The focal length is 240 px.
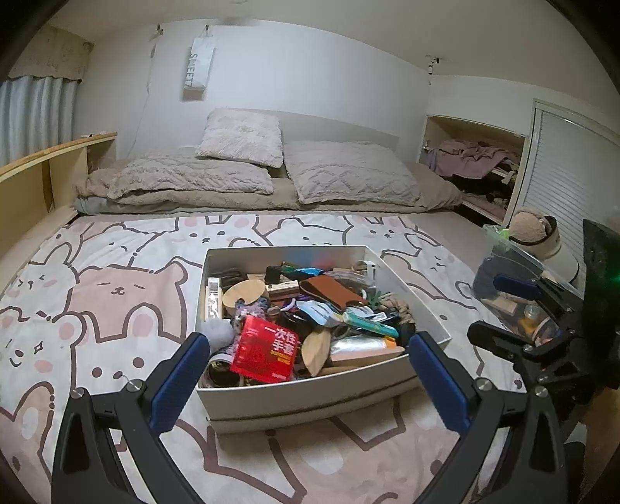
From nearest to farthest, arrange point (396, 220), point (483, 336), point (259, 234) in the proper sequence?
point (483, 336) → point (259, 234) → point (396, 220)

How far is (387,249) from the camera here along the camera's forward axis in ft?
2.388

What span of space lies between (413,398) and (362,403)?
3.78 inches

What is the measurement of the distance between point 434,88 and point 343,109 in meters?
0.764

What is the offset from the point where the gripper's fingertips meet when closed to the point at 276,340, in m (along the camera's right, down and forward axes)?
(-0.032, 0.044, 0.113)

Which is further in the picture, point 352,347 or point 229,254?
point 229,254

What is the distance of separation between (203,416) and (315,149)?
3.731ft

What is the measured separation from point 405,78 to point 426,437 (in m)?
1.781

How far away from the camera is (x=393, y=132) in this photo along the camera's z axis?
1.332m

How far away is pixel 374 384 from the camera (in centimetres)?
24.9

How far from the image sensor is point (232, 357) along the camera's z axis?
22.6 cm

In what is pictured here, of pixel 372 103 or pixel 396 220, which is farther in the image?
pixel 372 103

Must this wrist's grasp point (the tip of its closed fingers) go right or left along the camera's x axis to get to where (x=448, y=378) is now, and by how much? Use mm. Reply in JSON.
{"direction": "right", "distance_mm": 54}

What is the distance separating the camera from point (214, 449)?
20.2 centimetres

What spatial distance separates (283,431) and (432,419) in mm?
214

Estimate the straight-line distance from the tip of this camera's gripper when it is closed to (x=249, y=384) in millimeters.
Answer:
147

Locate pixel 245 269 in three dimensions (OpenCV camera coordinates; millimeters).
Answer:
(-109, 7, 411)

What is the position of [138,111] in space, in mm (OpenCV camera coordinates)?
(-878, -801, 806)

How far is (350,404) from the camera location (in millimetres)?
256

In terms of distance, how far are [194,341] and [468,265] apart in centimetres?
86.1

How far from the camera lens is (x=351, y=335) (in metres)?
0.292

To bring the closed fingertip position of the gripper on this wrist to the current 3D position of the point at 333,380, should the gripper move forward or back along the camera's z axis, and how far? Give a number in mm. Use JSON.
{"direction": "forward", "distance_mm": 78}

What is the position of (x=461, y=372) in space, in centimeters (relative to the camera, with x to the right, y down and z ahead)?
(6.0, 4.2, 7.1)

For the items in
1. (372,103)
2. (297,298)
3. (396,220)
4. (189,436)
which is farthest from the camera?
(372,103)

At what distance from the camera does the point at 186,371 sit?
3.27 inches

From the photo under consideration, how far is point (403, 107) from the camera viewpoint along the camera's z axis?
124.1 cm

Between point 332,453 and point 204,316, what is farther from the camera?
point 204,316
